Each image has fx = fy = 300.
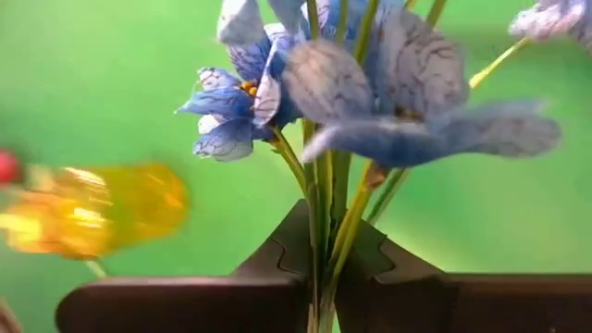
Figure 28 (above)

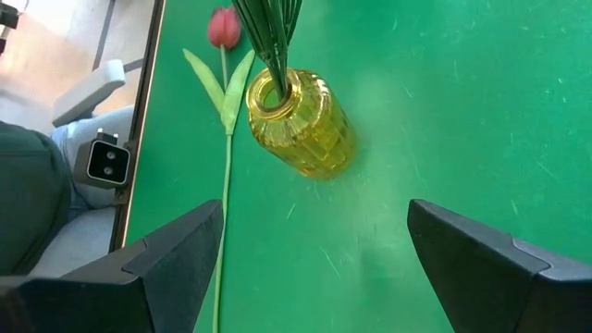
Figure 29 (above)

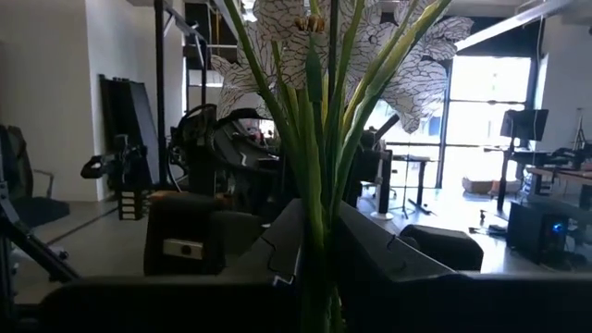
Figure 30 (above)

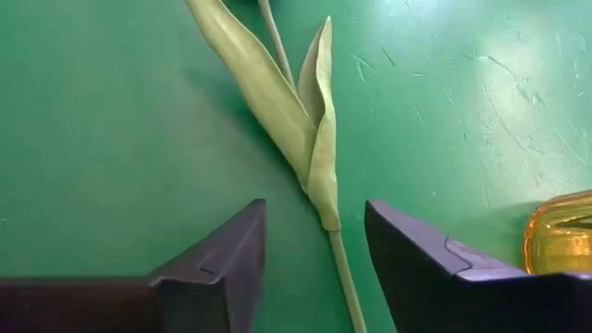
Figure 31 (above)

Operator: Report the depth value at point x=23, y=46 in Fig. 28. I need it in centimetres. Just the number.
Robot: 33.3
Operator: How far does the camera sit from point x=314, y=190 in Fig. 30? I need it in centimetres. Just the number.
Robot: 10.0
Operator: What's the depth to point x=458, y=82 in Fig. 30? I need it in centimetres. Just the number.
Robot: 470.1
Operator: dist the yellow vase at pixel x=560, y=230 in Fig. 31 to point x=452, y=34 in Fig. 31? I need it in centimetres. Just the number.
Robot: 10.5
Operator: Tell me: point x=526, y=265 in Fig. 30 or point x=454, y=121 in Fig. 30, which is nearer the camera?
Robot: point x=526, y=265 in Fig. 30
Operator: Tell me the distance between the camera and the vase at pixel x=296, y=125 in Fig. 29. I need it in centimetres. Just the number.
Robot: 18.4
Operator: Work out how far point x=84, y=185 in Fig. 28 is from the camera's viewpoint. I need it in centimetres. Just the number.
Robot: 18.9
